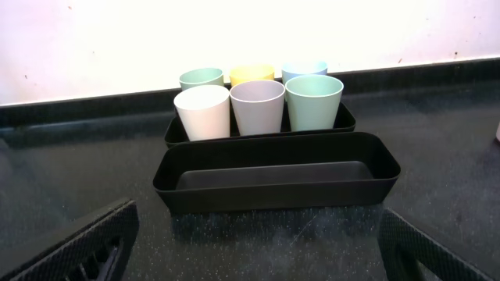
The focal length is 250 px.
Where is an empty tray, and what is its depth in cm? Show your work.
Location: (273, 194)
Edges: (154, 178), (400, 166)
Size in the image = √((400 - 154)² + (178 - 166)²) = 246 px
Physical size ≈ 26.7 cm
Distance = focal length · physical size / size in the image = 250 · 26.7 / 246 = 27.1 cm
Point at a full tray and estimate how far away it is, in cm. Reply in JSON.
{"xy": [348, 119], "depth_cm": 35.4}
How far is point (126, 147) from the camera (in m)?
0.433
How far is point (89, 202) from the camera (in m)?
0.330
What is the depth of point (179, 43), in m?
0.466
